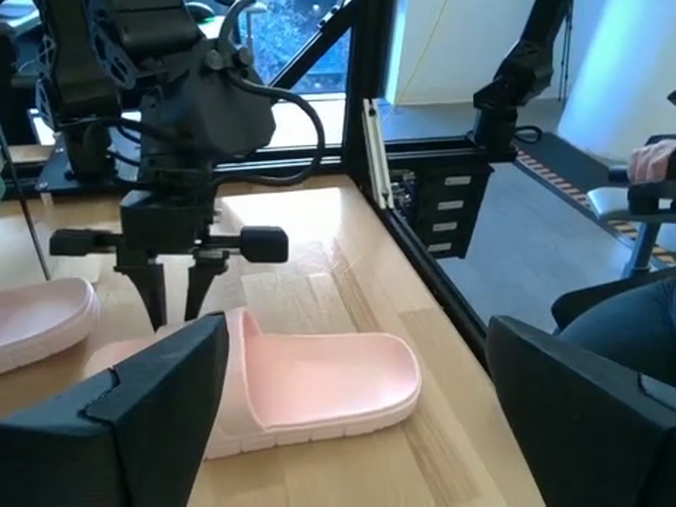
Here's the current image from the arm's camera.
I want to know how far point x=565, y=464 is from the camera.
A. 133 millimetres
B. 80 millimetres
B
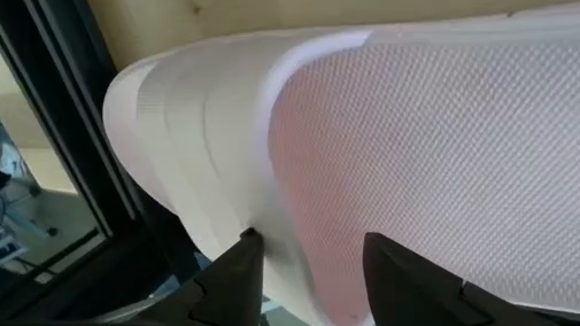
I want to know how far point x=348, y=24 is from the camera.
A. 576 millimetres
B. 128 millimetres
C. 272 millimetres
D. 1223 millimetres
B
